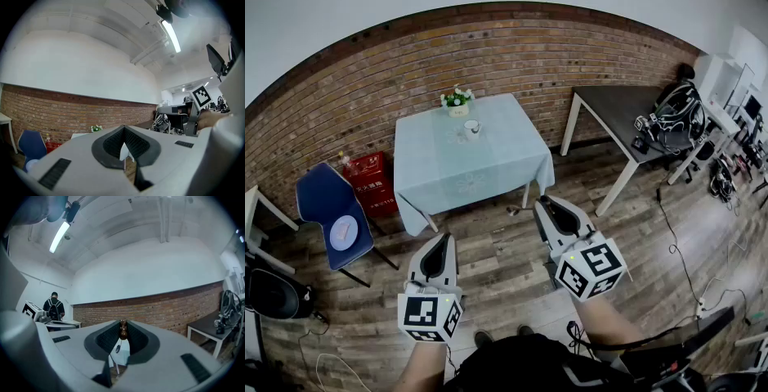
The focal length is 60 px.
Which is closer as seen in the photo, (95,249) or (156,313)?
(156,313)

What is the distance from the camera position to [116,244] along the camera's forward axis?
1523 millimetres

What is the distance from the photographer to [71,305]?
2.07 m

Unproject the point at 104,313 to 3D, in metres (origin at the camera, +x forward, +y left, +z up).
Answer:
(1.388, 0.475, -0.524)

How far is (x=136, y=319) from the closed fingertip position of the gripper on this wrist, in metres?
1.11

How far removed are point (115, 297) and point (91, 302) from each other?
782 mm

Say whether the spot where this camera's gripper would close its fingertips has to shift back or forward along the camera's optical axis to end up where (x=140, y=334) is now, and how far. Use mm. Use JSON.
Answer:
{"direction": "back", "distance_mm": 49}

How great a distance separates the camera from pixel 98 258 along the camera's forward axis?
186.6 cm

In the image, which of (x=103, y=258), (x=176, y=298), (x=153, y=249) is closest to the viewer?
(x=176, y=298)

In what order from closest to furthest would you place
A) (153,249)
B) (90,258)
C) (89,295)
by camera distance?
(153,249) < (89,295) < (90,258)

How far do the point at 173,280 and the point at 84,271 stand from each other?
9.424 feet

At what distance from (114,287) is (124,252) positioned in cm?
108.8

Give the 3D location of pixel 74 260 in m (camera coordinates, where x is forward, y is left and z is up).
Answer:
(1.843, 2.056, 1.401)

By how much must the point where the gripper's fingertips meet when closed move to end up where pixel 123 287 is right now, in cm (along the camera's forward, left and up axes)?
(108.3, -1.8, 16.0)

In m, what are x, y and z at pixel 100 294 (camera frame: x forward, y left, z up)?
(1.387, 0.551, -0.034)

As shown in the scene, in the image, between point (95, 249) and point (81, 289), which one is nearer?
point (95, 249)

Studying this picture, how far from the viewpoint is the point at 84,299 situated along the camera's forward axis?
64.04 inches

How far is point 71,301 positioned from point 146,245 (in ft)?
11.11

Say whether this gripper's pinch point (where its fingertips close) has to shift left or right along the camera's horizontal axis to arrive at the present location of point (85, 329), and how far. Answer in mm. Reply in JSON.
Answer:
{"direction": "left", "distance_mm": 40}

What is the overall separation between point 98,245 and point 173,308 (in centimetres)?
259.9

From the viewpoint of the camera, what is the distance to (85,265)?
2183 mm

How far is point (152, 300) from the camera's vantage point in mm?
1043

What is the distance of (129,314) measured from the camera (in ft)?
3.77

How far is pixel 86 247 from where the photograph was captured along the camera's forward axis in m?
1.48

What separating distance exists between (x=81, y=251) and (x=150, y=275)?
2427mm

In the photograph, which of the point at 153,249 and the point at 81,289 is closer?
the point at 153,249

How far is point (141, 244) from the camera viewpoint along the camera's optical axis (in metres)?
1.29
